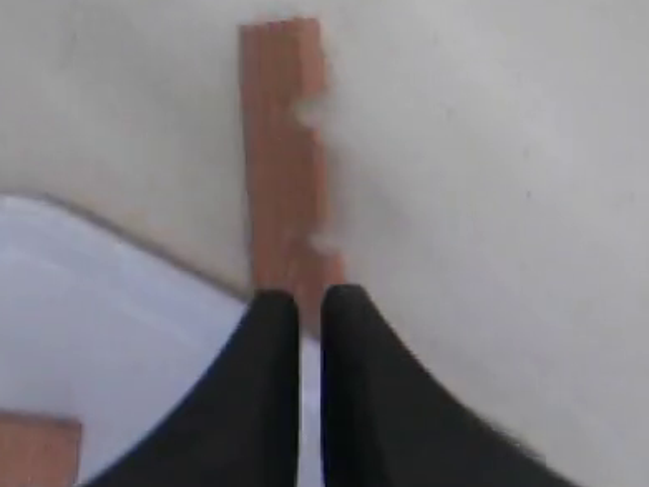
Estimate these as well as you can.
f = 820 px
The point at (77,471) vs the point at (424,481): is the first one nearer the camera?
No
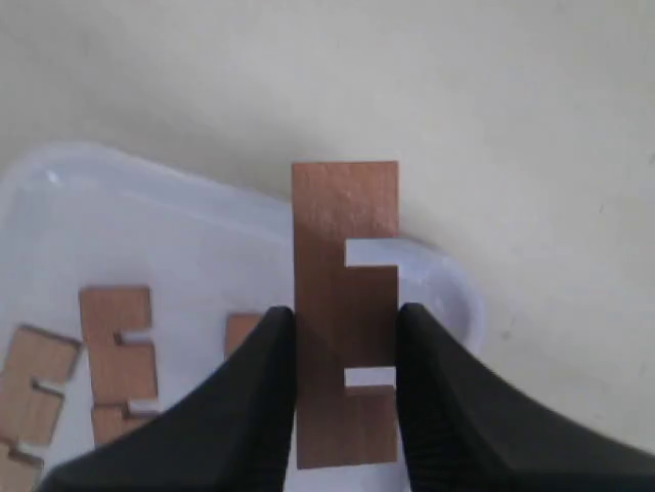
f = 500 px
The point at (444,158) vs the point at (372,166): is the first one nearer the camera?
No
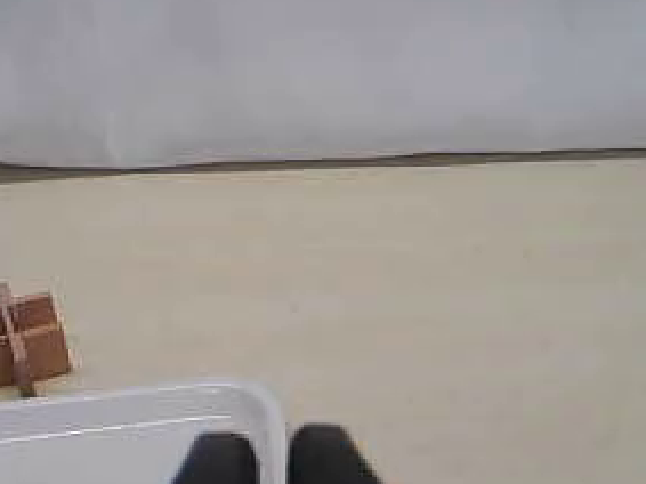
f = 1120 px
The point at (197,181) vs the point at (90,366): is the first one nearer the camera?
No
